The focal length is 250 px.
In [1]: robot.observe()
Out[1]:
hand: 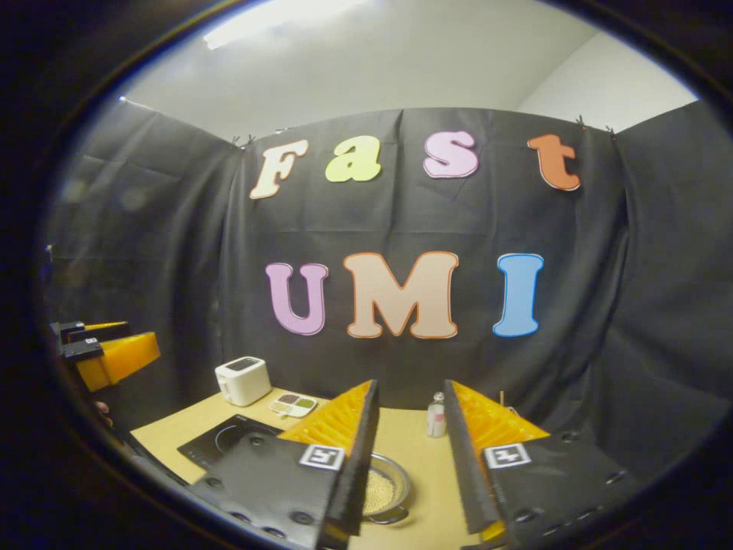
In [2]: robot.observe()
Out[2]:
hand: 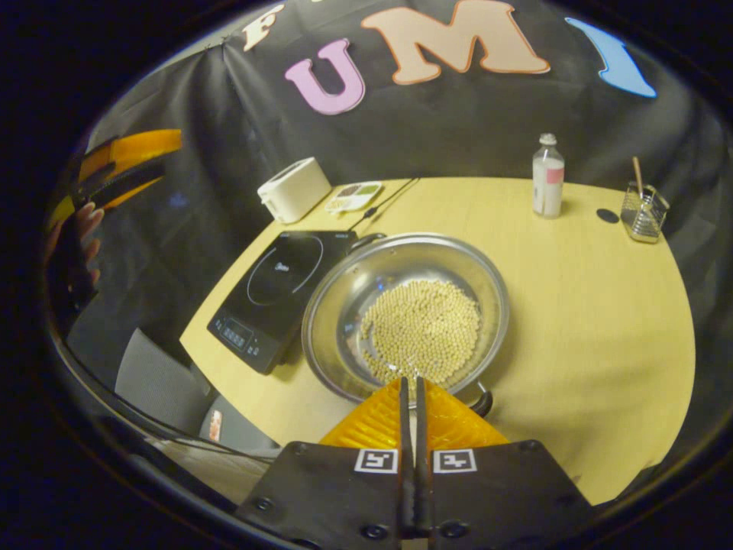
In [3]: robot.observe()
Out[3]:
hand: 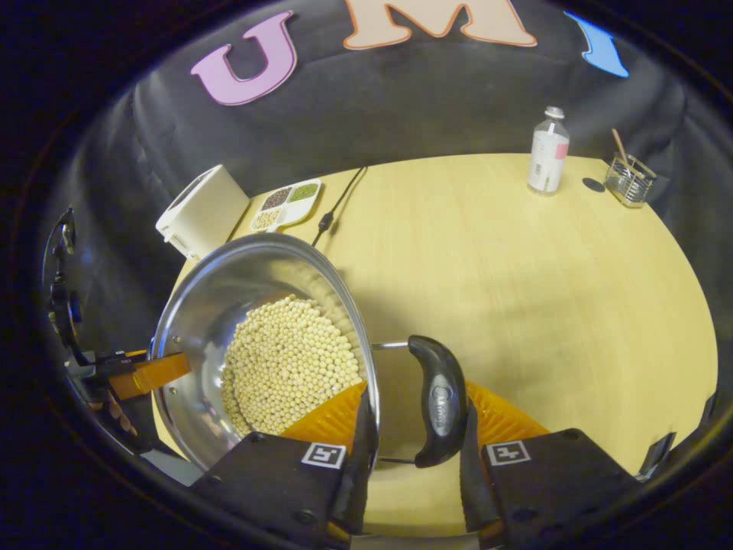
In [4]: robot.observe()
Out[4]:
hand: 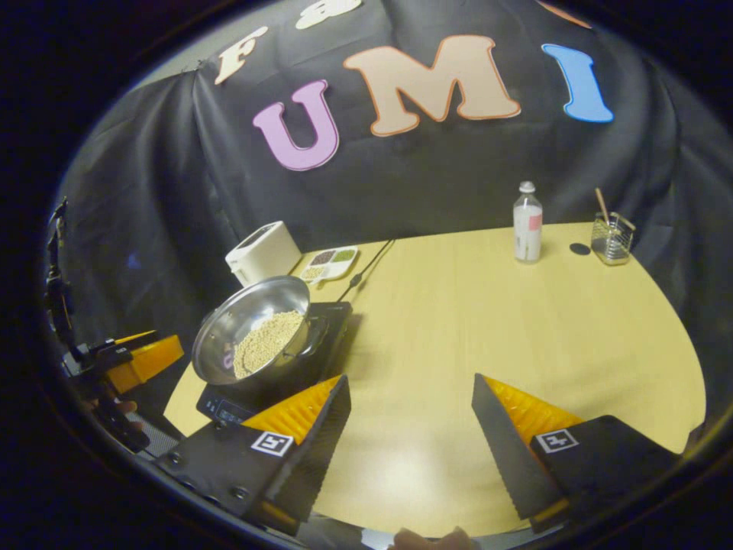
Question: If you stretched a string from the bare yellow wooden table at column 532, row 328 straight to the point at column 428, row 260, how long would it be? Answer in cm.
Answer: Between the bare yellow wooden table at column 532, row 328 and the point at column 428, row 260, the distance is 32.7cm.

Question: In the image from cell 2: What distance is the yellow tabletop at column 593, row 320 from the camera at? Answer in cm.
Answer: The distance from the camera to the yellow tabletop at column 593, row 320 is 21.8cm.

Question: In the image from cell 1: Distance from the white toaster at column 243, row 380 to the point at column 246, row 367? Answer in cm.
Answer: The distance of the point at column 246, row 367 from the white toaster at column 243, row 380 is about 7.7cm.

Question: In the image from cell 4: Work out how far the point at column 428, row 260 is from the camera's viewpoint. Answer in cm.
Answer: The depth of the point at column 428, row 260 is 59.6cm.

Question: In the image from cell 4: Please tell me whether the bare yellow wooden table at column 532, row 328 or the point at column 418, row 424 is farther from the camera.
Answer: Between the bare yellow wooden table at column 532, row 328 and the point at column 418, row 424, the one lying at greater depth is the bare yellow wooden table at column 532, row 328.

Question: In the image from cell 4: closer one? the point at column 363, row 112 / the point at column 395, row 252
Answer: Of the point at column 363, row 112 and the point at column 395, row 252, the lower depth value goes to the point at column 363, row 112.

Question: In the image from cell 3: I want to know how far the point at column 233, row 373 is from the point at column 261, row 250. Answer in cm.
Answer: The distance from the point at column 233, row 373 to the point at column 261, row 250 is 15.3cm.

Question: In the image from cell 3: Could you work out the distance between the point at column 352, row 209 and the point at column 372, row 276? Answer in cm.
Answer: The point at column 352, row 209 and the point at column 372, row 276 are 17.9cm apart.

